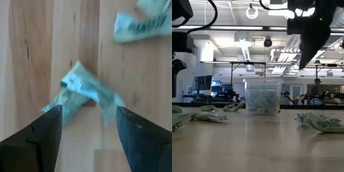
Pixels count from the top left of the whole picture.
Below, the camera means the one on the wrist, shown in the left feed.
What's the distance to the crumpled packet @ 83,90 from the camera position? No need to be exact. 5 inches
